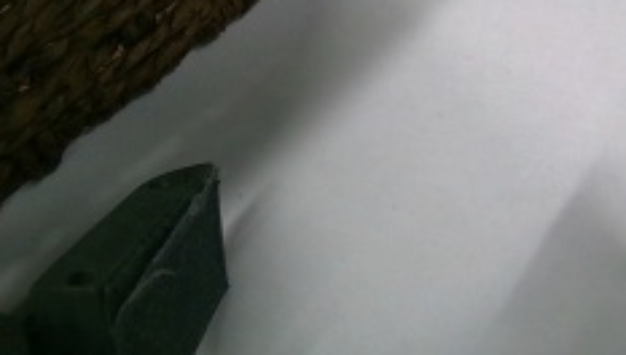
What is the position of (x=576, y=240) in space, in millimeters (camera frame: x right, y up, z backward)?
(47, -11, -100)

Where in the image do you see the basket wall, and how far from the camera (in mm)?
(14, 1), 93 mm

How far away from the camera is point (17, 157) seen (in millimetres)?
108

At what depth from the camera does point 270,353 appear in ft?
0.321

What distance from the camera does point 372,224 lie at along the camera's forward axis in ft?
0.349

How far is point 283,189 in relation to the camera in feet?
0.366

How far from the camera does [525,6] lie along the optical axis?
0.126 meters

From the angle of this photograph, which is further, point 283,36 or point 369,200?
point 283,36

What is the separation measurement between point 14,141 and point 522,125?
0.093 meters

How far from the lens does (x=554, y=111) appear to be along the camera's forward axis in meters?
0.113

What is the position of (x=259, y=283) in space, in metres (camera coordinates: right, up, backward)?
(-0.009, -0.018, -0.104)

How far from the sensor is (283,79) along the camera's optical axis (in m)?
0.124

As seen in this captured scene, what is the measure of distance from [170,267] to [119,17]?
5.2 cm

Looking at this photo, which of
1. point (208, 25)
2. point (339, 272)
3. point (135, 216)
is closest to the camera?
point (135, 216)

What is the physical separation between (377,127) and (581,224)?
4.3 centimetres

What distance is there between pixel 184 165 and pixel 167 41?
24 mm

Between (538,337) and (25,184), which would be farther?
(25,184)

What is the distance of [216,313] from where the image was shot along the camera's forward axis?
10.2 cm
